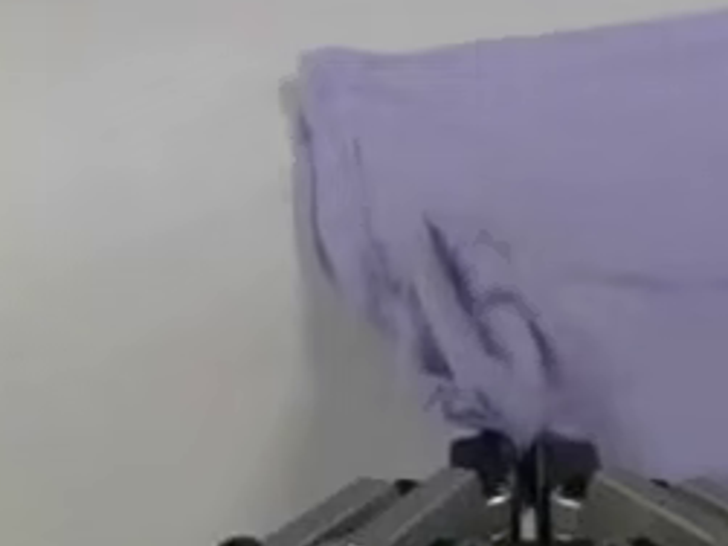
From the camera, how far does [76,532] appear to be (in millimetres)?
288

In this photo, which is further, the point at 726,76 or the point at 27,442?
the point at 726,76

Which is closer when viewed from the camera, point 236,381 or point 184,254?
point 236,381

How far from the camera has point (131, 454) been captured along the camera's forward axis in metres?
0.308

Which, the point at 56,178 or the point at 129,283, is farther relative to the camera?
the point at 56,178

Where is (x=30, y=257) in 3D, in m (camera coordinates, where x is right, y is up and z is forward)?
(-0.132, 0.007, 0.398)

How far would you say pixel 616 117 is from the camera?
400 mm

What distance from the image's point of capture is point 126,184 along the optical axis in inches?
16.97

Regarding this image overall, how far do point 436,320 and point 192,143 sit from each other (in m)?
0.192

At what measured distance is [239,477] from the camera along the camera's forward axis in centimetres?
29.4

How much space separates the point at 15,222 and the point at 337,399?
18.5cm

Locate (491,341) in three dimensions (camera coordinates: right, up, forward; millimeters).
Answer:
(40, -20, 291)

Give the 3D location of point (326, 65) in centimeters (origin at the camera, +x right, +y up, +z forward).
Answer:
(-1.7, 10.1, 46.6)

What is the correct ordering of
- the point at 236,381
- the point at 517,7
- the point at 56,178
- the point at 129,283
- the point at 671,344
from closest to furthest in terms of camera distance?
1. the point at 671,344
2. the point at 236,381
3. the point at 129,283
4. the point at 56,178
5. the point at 517,7

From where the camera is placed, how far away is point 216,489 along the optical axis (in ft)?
0.956

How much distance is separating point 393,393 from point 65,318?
13.3cm

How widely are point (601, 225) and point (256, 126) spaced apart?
18.3cm

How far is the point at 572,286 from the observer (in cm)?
31.8

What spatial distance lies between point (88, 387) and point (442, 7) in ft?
0.980

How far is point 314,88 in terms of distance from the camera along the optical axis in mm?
450

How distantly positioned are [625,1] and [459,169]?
183 millimetres

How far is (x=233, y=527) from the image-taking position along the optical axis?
0.280m

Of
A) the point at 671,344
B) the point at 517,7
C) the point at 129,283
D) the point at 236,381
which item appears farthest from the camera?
the point at 517,7
